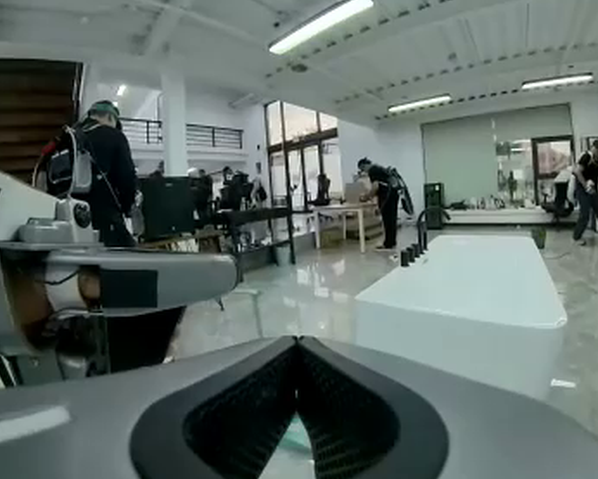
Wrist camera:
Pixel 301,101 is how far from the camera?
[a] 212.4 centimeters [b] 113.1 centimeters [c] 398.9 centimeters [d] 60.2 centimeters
c
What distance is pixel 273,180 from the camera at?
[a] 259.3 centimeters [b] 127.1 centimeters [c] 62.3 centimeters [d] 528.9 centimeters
d
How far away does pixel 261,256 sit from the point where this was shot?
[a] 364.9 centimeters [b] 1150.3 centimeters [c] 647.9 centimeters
a
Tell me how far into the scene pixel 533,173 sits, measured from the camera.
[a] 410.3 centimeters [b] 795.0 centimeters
a
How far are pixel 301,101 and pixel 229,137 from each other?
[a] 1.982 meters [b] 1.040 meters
a
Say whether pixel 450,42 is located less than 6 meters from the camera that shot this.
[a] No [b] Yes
b
